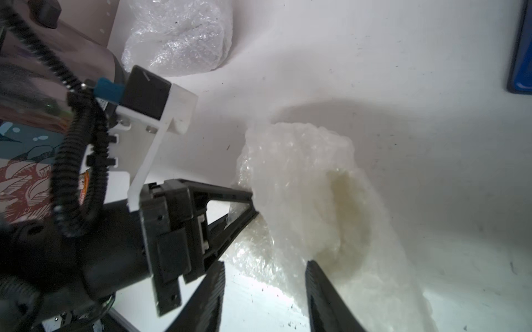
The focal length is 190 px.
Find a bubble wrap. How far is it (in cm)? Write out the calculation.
Pixel: (178, 43)
Opposite edges: (128, 38), (231, 38)
Apparent size = 231 - 128 = 103 px
True size ≈ 13.4 cm
Depth = focal length × true size / apparent size = 190 × 13.4 / 103 = 24.7 cm
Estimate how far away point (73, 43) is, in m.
0.33
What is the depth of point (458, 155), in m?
0.17
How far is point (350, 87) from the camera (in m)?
0.21
